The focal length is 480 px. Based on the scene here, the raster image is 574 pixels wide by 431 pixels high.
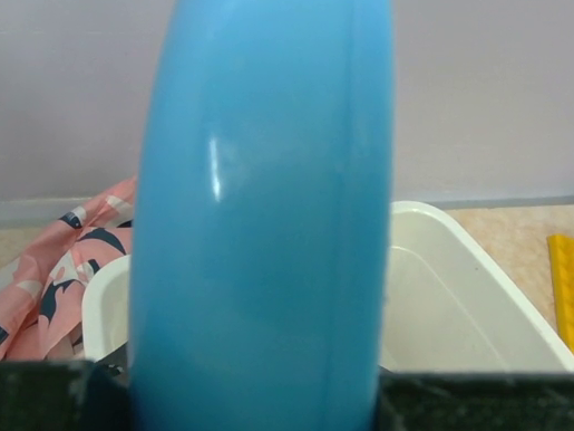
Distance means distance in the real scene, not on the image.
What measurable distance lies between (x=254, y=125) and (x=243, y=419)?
0.039 meters

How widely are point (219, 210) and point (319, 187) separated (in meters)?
0.014

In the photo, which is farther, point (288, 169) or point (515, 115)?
point (515, 115)

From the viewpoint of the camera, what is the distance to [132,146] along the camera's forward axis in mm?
565

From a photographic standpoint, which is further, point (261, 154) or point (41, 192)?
point (41, 192)

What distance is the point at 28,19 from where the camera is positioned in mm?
431

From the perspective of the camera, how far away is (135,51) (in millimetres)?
482

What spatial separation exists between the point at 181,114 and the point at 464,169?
712 millimetres

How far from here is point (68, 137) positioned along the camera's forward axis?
532 mm

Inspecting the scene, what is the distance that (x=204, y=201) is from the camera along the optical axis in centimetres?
6.5

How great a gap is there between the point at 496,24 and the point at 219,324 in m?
0.598

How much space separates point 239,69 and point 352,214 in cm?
2.5

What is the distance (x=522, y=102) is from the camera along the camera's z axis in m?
0.659

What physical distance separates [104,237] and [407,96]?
393mm

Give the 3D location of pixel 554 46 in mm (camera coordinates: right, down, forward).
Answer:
(317, -202, 606)

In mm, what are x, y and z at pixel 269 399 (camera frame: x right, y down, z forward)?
(-2, 24, 63)

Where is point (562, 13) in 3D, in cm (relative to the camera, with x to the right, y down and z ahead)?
(30.9, -22.8, 57.5)

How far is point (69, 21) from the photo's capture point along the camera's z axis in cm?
44.3

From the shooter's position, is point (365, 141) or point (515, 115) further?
point (515, 115)

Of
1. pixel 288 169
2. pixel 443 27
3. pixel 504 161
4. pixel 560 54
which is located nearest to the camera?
pixel 288 169

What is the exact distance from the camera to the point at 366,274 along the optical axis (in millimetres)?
67

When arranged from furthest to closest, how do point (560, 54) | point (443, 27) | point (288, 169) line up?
point (560, 54)
point (443, 27)
point (288, 169)

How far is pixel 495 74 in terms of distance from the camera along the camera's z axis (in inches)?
24.15
